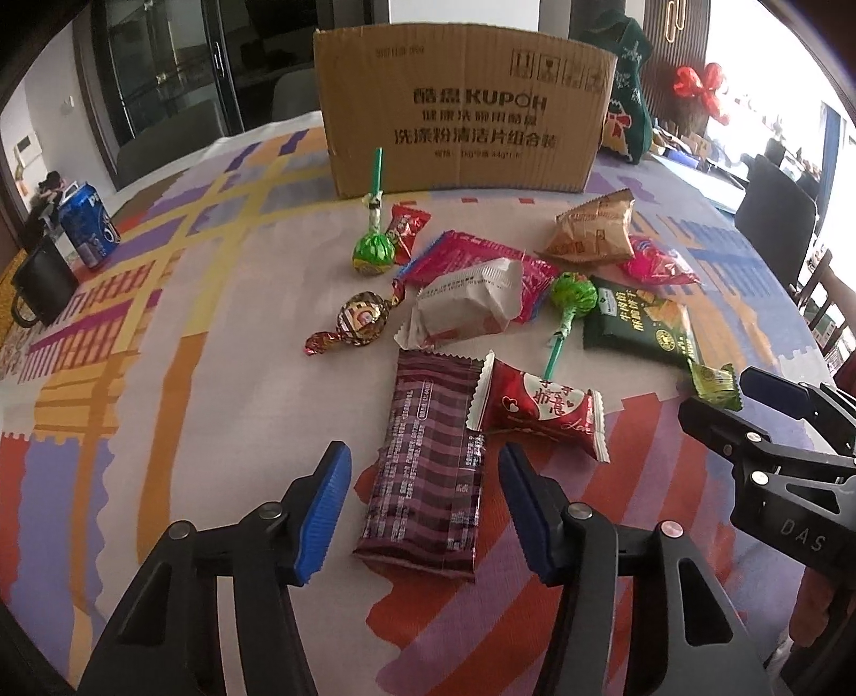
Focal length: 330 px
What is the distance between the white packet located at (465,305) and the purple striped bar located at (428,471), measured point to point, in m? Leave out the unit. 0.069
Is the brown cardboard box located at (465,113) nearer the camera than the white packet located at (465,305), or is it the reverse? white packet
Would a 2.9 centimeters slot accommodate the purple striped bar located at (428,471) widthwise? no
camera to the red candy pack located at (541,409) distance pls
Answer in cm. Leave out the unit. 12.4
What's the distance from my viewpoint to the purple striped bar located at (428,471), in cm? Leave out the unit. 12.3
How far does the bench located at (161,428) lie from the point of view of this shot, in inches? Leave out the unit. 5.4
